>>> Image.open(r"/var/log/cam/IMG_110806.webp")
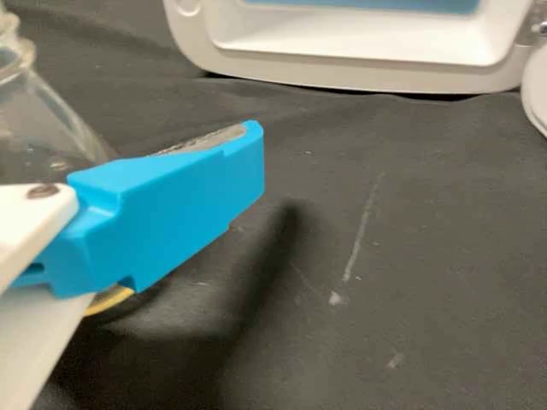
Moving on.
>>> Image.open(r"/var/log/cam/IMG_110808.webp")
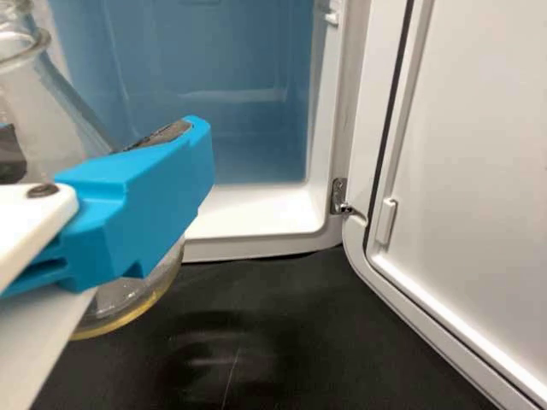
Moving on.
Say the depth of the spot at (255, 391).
23.0 centimetres.

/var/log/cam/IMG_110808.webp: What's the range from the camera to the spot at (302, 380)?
23.5 centimetres.

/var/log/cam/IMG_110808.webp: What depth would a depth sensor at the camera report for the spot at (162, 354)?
25.2 centimetres.

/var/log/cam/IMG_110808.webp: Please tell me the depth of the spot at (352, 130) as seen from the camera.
26.2 centimetres.

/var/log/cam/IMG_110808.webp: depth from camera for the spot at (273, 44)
42.6 centimetres.

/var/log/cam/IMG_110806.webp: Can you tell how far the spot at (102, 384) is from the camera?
15.5 centimetres.

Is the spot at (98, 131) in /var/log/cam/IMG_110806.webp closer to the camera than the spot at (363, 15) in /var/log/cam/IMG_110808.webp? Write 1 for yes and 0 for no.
0

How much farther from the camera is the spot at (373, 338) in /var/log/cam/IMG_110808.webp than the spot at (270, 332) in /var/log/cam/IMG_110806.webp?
9.1 centimetres.

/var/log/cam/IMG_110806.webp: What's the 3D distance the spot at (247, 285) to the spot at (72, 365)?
8.2 centimetres.

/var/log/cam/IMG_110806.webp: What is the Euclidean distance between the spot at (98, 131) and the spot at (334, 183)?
17.4 centimetres.

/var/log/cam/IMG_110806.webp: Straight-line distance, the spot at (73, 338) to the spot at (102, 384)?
2.8 centimetres.

